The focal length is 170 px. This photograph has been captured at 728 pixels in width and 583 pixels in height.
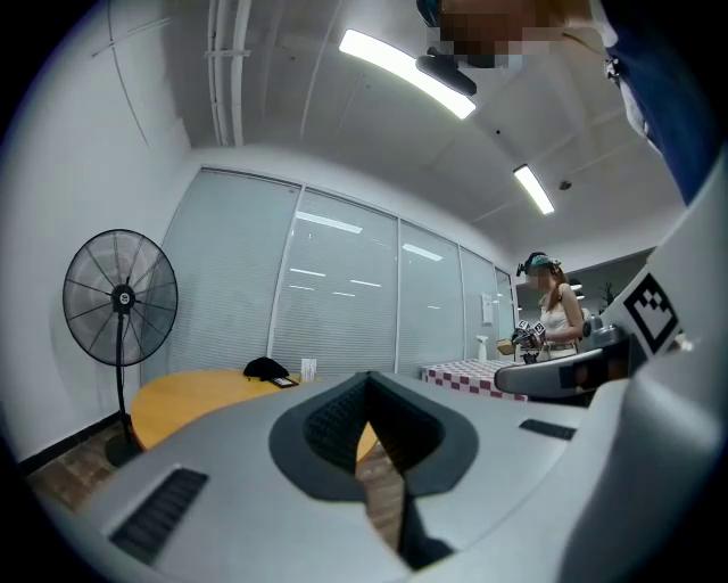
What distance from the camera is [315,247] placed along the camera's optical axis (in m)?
1.414

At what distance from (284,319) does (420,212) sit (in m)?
2.061

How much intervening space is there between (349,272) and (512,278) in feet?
13.125

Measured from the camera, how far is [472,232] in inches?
106.06

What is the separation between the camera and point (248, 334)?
1072 mm

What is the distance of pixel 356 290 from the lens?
1504 millimetres

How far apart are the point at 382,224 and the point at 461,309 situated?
150.1cm

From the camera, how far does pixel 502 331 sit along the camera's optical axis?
8.693 ft

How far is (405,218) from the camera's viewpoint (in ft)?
6.362

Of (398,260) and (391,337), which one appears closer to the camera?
(391,337)

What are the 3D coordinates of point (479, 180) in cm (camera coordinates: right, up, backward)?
(192.9, 186.9, -227.6)

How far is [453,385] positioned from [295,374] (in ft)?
4.073

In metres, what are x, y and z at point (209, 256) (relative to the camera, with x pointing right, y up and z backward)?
(-1.180, 0.262, -1.029)

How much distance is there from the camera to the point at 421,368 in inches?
65.16

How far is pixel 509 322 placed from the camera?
112.56 inches

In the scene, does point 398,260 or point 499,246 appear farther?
point 499,246

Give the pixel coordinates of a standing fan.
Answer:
(120, 302)

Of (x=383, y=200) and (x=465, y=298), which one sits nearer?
(x=383, y=200)
